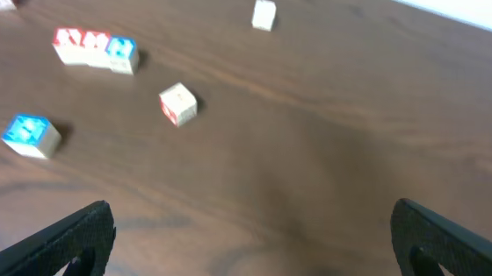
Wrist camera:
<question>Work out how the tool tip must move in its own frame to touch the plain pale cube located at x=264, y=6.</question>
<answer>Right 0.024 m, then up 0.045 m, then forward 0.406 m.</answer>
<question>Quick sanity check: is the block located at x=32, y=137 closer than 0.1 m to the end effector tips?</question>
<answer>No.</answer>
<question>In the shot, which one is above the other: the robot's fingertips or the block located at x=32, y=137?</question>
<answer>The block located at x=32, y=137.</answer>
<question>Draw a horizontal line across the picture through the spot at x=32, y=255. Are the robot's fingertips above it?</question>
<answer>Yes.</answer>
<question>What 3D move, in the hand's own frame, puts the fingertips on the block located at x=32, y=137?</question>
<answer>Left 0.211 m, then down 0.061 m, then forward 0.170 m.</answer>
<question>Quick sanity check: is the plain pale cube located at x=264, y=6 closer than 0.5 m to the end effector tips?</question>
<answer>Yes.</answer>
